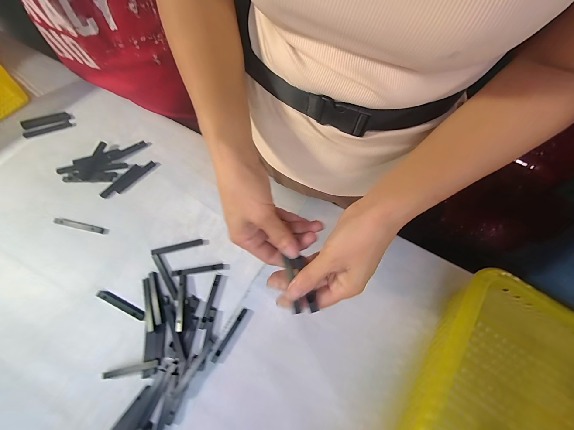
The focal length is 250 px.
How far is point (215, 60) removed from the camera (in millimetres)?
232

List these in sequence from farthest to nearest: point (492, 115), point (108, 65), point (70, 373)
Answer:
point (108, 65), point (70, 373), point (492, 115)

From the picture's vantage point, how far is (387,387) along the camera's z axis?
32.6 centimetres

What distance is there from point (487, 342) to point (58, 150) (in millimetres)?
759

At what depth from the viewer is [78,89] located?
487mm

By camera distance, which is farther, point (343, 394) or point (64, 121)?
point (64, 121)

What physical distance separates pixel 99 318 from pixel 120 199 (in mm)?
185

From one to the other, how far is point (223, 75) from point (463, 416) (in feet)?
1.644

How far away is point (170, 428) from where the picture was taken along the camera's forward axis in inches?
12.11

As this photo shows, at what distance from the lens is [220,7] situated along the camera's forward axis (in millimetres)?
252

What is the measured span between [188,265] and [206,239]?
47 millimetres

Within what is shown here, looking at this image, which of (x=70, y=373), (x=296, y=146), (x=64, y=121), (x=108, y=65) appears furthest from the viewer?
(x=64, y=121)

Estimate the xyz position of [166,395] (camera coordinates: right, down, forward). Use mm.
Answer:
(-154, 232, 319)

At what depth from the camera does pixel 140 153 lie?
438 mm

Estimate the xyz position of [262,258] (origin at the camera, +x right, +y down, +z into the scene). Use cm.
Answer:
(-2.6, 4.5, 25.5)

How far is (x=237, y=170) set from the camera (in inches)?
9.01

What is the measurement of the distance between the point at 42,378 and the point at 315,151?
45.5cm

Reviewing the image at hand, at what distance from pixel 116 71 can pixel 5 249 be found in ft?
1.076

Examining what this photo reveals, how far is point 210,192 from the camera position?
1.386 feet

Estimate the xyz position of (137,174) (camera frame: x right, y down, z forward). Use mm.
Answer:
(-256, -70, 426)

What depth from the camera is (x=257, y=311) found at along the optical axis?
14.27 inches

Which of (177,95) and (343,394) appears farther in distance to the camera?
(177,95)
